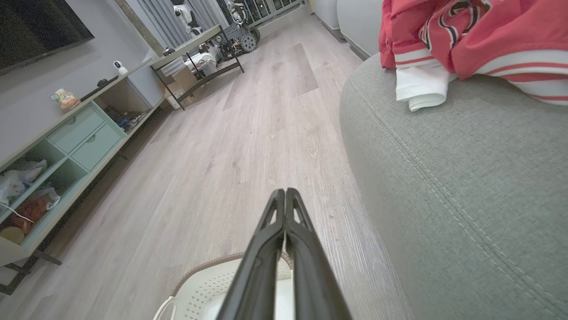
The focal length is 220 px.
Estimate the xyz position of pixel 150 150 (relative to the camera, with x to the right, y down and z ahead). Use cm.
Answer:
(-105.9, -7.9, 176.1)

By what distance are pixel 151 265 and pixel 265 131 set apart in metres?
0.76

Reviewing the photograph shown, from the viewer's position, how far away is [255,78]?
6.502ft

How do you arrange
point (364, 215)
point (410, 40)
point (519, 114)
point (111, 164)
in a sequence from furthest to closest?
point (111, 164)
point (364, 215)
point (410, 40)
point (519, 114)

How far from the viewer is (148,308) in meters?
0.67

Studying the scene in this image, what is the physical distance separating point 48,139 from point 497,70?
1797mm

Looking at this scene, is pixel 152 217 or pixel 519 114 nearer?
pixel 519 114

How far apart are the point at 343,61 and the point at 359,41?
0.31 meters

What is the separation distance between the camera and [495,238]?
0.16 m

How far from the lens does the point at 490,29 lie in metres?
0.20

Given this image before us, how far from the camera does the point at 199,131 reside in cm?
159.6

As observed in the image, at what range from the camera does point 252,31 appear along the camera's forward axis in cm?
316.7

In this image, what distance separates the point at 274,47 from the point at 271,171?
7.067 feet

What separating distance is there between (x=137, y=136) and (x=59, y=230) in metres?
1.07

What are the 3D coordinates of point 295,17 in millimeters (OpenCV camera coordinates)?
(177, -2147, 3313)

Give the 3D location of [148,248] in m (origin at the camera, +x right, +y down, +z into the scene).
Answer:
(-0.542, 0.354, 0.884)

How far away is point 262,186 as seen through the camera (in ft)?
2.82

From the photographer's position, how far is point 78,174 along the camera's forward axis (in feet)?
4.44

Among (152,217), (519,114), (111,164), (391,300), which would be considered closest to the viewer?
(519,114)

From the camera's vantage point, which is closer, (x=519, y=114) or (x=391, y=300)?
(x=519, y=114)

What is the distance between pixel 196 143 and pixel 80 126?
736mm

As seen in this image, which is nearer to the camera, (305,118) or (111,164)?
(305,118)

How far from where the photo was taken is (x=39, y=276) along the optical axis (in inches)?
43.75
